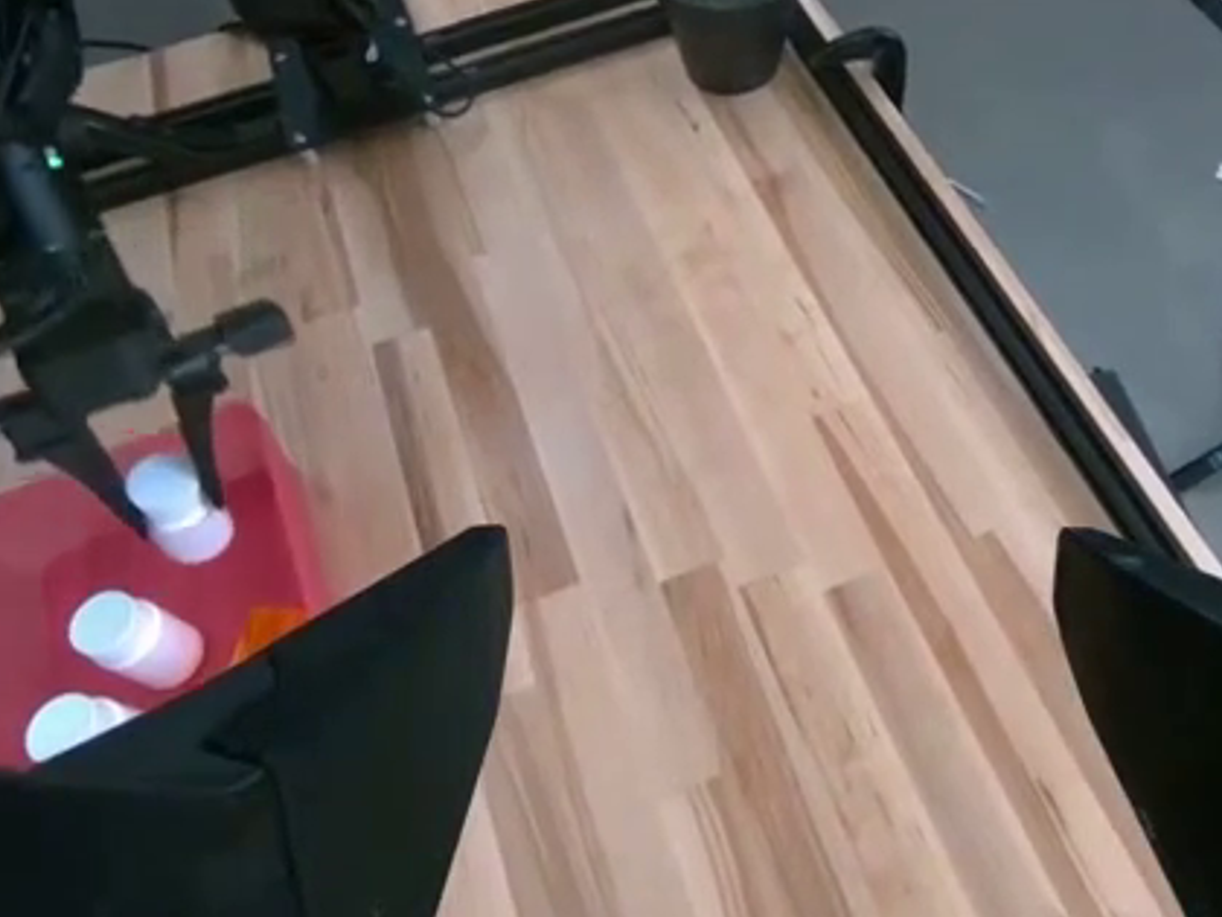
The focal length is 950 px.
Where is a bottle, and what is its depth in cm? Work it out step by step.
Position in the image: (132, 636)
Endpoints: (79, 611), (194, 668)
Size in the image = sqrt((194 - 79)^2 + (668 - 611)^2) = 128 px
Physical size: about 7.4 cm
Distance = focal length * physical size / size in the image = 950 * 7.4 / 128 = 54.9 cm
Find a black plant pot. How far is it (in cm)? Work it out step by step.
Position in the image: (728, 16)
Endpoints: (664, 5), (795, 5)
Size in the image = 795 - 664 = 131 px
Physical size: about 10.1 cm
Distance = focal length * physical size / size in the image = 950 * 10.1 / 131 = 73.2 cm
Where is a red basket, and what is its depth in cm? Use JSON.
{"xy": [42, 548], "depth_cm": 59.6}
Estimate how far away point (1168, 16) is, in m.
2.07
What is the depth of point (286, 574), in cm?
59.6
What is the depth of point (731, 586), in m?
0.58
